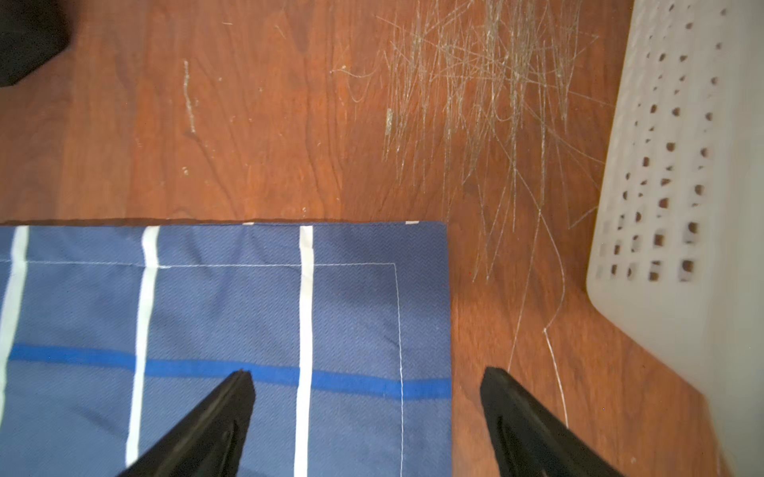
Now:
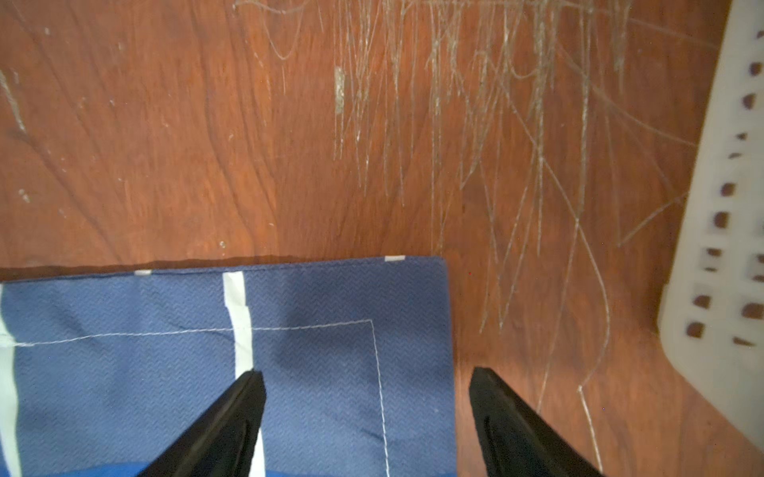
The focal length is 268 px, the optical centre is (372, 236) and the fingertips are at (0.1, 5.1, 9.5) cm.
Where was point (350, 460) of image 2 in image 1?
[374, 361]
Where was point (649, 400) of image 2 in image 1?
[596, 343]
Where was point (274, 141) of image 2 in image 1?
[345, 148]
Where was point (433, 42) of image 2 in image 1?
[448, 98]
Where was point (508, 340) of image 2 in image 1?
[492, 289]
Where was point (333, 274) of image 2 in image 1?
[371, 231]
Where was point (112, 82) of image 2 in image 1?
[252, 109]
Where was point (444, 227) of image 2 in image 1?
[450, 208]
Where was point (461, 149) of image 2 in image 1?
[463, 160]
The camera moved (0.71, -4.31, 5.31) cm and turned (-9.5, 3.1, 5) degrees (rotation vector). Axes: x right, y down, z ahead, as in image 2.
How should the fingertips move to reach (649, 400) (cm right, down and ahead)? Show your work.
Match in image 1: (596, 343)
Lens distortion: small
Without the rotation = (596, 343) rotated by (9.5, -3.1, -5) degrees = (569, 274)
Disparity in y = 274 − 400 = -126 px
Pixels from centre = 274 − 236 = 38 px
Depth = (focal length × move down − pixels from centre × move ahead) ÷ disparity = (268 × (-4.31) − 38 × 5.31) ÷ (-126) = (-1155.08 − 201.78) ÷ (-126) = -1356.86 ÷ (-126) = 10.8 cm
Right of the camera ≈ 11.2 cm
Down from the camera ≈ 6.2 cm
From the fingertips = (right, down, depth) − fingertips = (11.2, 6.2, 10.8) − (0.1, 5.1, 9.5) = (11.1, 1.1, 1.3) cm
Between the fingers? no
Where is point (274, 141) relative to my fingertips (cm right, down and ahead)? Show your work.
Match in image 1: (345, 148)
Lens distortion: small
Without the rotation = (345, 148) rotated by (9.5, -3.1, -5) degrees = (317, 98)
Disparity in x = 317 − 274 = 43 px
Pixels from centre = 317 − 372 = -55 px
Depth = (focal length × move right − pixels from centre × move ahead) ÷ disparity = (268 × 0.71 − (-55) × 5.31) ÷ 43 = (190.28 − (-292.05)) ÷ 43 = 482.33 ÷ 43 = 11.2 cm
Right of the camera ≈ -4.1 cm
Down from the camera ≈ -3.7 cm
From the fingertips = (right, down, depth) − fingertips = (-4.1, -3.7, 11.2) − (0.1, 5.1, 9.5) = (-4.2, -8.8, 1.7) cm
Between the fingers? no
